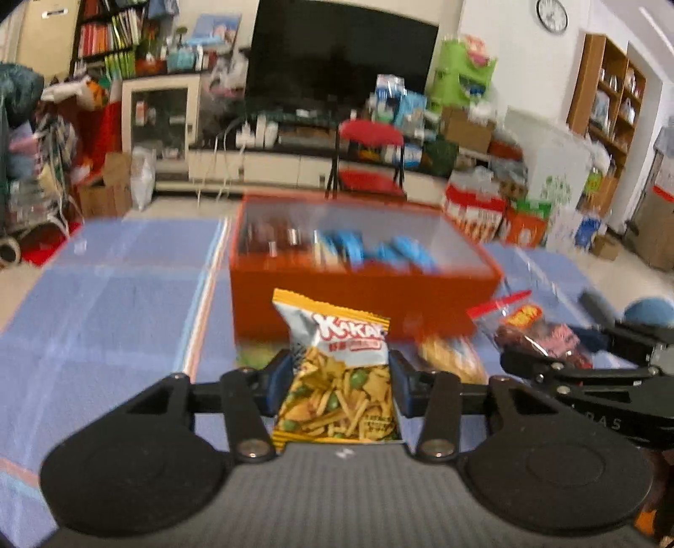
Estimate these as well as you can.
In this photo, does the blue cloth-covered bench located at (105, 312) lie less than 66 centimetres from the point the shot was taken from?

Yep

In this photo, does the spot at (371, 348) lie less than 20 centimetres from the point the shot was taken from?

Yep

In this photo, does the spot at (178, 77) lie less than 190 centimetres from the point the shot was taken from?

Yep

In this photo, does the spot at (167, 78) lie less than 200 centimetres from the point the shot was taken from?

Yep

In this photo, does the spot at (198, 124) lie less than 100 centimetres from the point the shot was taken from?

Nope

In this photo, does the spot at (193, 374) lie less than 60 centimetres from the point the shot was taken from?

Yep

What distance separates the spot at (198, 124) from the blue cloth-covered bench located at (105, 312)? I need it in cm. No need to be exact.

Measured in 3D, the distance from the spot at (198, 124) to the blue cloth-covered bench located at (105, 312) is 144 centimetres.

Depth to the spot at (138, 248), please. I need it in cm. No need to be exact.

The distance between the lens and the spot at (138, 248) is 41 centimetres.

